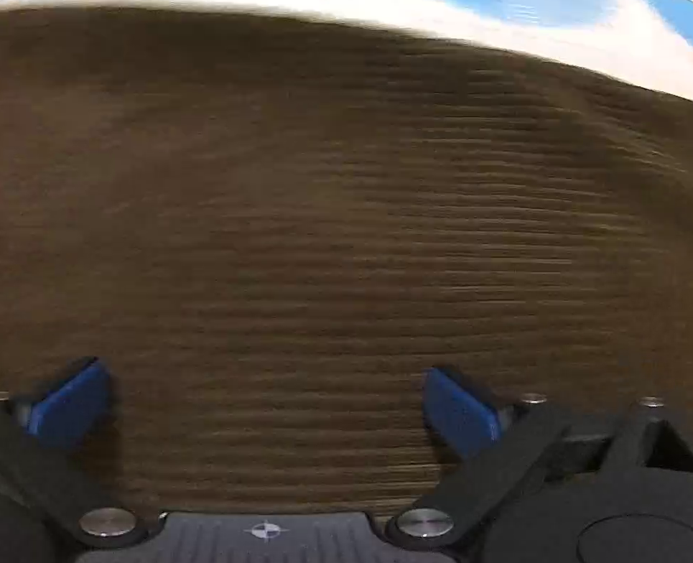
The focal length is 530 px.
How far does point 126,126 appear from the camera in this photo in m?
0.198

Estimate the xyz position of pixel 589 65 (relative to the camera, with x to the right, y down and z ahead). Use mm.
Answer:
(170, -141, 318)

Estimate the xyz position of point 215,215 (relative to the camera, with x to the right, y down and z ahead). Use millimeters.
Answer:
(-47, -24, 187)

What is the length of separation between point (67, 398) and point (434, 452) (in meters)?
0.100

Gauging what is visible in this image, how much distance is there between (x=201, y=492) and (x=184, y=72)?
0.175m

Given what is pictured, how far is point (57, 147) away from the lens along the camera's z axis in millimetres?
187

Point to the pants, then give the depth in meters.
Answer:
(273, 226), 0.189 meters

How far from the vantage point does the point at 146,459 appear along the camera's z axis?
0.433 ft

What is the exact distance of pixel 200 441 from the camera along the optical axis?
14.7 centimetres

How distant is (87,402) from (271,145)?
0.134 m

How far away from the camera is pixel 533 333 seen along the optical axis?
186 millimetres

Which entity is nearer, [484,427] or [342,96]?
[484,427]

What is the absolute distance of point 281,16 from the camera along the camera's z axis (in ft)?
0.804

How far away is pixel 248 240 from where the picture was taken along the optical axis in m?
0.184

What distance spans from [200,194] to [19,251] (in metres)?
0.071

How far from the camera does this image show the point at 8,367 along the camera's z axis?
145mm

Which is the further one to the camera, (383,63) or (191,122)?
(383,63)

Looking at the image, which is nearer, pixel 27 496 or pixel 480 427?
pixel 27 496
